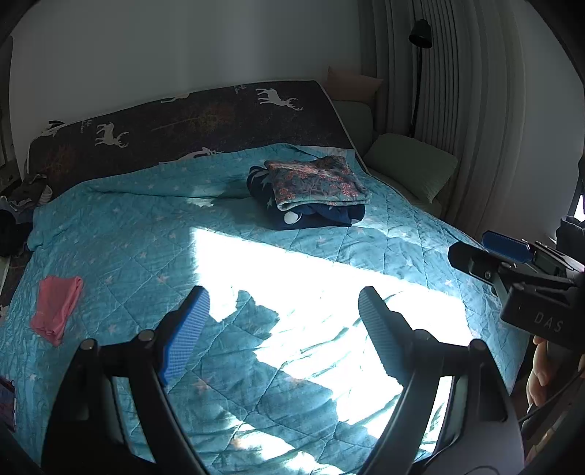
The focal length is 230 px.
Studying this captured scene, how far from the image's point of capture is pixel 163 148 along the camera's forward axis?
859 millimetres

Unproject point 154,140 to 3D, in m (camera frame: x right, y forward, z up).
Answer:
(-0.595, 0.858, 0.423)

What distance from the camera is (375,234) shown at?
489 millimetres

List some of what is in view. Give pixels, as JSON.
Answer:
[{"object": "sunlit blue bedspread", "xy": [121, 234]}, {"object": "pink cloth", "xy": [57, 309]}]

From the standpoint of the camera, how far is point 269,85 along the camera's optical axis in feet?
3.54

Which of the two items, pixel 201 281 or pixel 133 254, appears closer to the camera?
pixel 201 281

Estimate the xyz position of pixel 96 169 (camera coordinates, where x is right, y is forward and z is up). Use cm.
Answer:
(-87.8, 75.9, 29.3)

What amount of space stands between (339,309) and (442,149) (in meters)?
1.17

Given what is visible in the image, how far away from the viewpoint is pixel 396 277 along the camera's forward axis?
366mm

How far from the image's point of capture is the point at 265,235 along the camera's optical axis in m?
0.47

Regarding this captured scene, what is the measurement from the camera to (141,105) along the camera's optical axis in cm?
87.7

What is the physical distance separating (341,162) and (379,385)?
0.49 m

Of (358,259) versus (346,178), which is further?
(346,178)

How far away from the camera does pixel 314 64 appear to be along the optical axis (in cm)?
113.4

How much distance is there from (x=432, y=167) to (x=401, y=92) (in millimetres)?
588

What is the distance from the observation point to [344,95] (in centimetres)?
117.1

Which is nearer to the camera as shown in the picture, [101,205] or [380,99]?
[101,205]

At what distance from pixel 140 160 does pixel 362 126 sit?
4.018 ft
